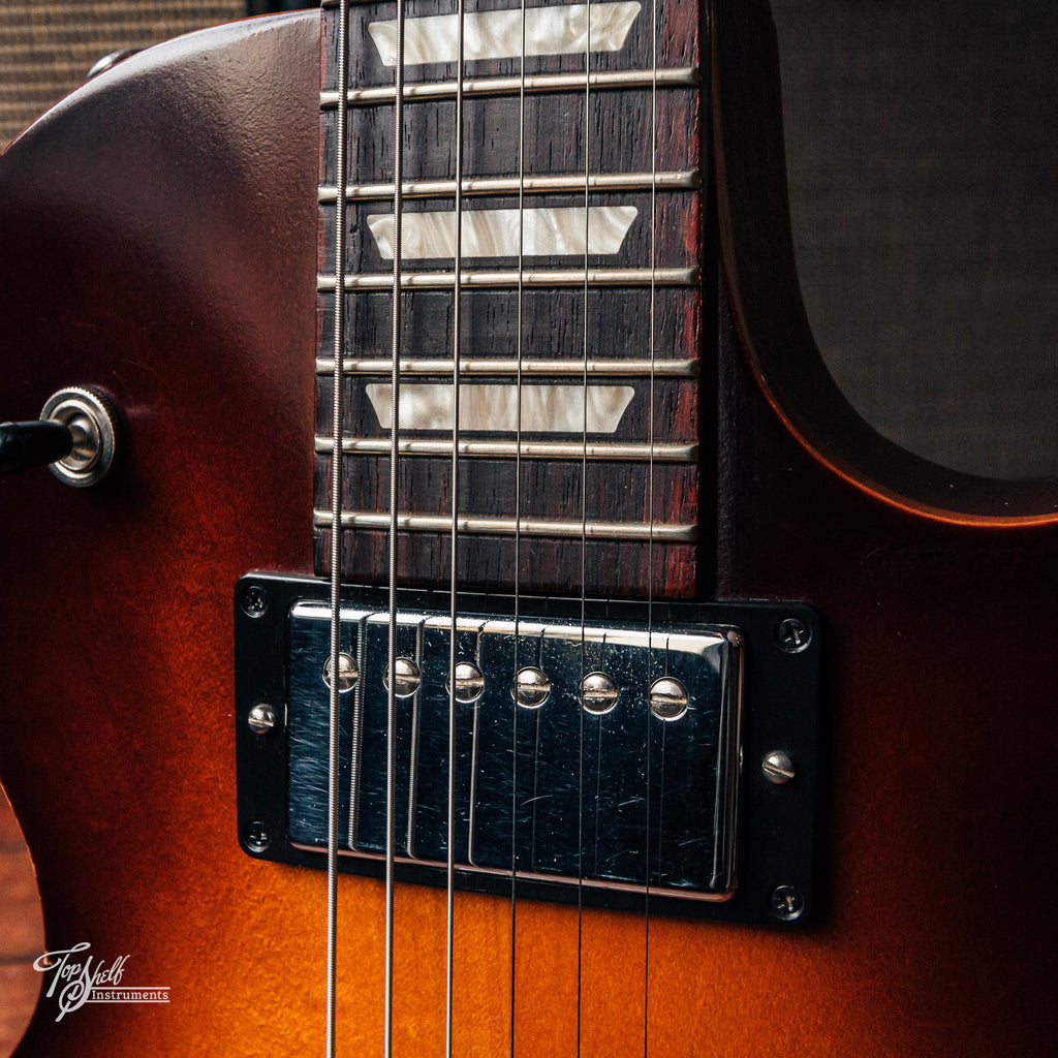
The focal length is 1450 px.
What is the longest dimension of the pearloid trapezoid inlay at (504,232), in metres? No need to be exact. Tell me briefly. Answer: Roughly 0.04 m at its longest.
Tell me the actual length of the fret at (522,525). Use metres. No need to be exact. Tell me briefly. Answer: It's 0.06 m long.
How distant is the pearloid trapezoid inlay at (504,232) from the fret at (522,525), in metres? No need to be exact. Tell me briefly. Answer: Around 0.04 m, point to point.
